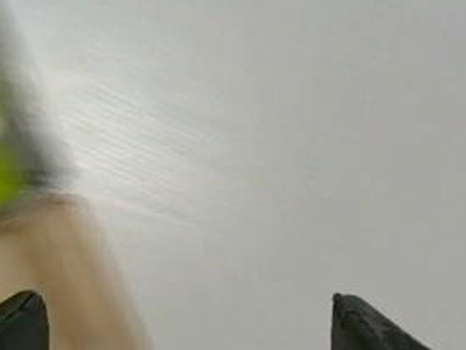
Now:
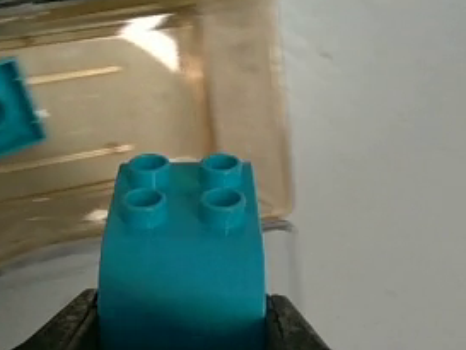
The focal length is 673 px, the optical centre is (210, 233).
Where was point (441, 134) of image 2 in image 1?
[285, 237]
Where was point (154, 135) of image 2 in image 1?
hidden
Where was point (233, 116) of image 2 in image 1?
[77, 302]
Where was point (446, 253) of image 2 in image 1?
out of view
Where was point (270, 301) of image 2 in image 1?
on the gripper
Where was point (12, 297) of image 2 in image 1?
out of view
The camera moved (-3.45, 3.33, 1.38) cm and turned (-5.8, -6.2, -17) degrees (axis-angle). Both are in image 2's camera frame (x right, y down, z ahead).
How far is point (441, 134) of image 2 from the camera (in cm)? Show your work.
In image 1: (285, 237)
Lens distortion: small
Corrected for the turn = (285, 237) rotated by (5.8, 6.2, 17) degrees = (365, 202)
Parallax in x = 365 - 441 = -76 px
Pixels from centre = 365 - 210 = 155 px
Depth = (focal length * move right - pixels from centre * move ahead) / parallax = (673 * (-3.45) - 155 * 1.38) / (-76) = (-2321.85 - 213.9) / (-76) = -2535.75 / (-76) = 33.4 cm
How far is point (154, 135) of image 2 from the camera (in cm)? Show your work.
In image 1: hidden, so can't triangulate
Depth: about 28.3 cm
